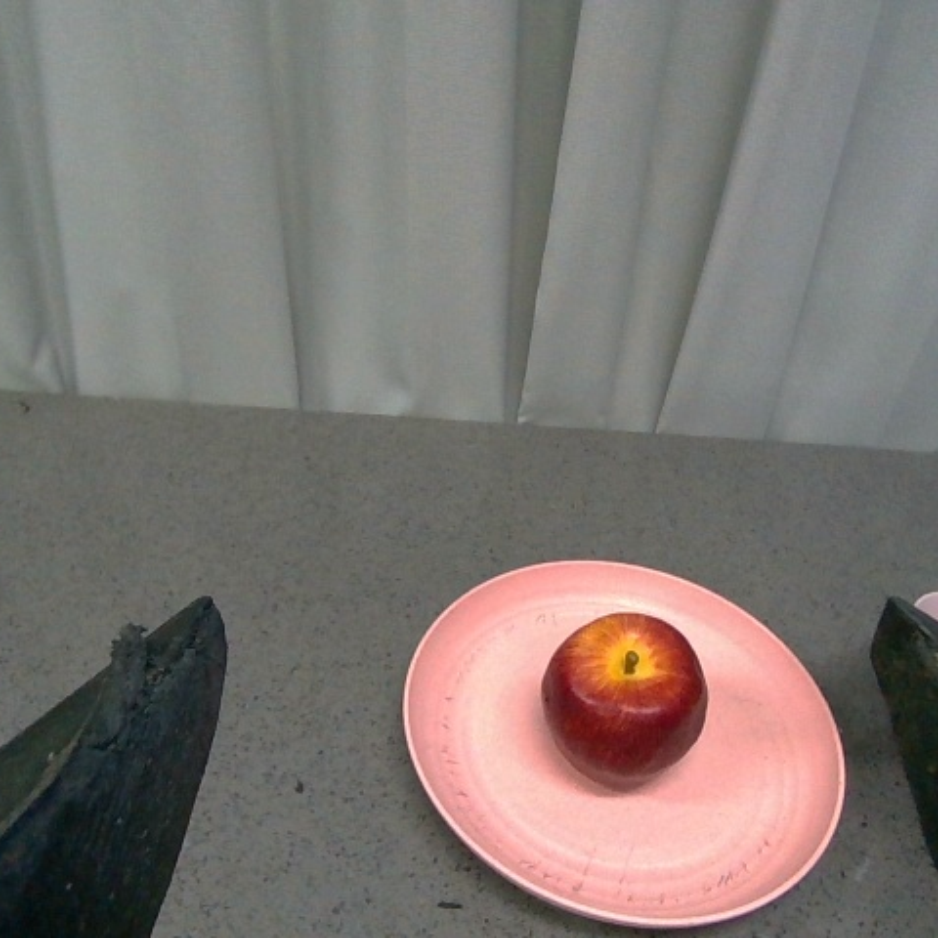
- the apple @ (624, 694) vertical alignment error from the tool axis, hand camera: 7.9 inches down.
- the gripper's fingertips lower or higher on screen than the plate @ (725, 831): Higher.
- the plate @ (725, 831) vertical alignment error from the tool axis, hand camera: 10.7 inches down.
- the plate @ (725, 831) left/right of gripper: Right.
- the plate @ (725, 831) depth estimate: 14.9 inches.
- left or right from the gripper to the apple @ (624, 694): Right.
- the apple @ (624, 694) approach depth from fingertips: 7.3 inches.
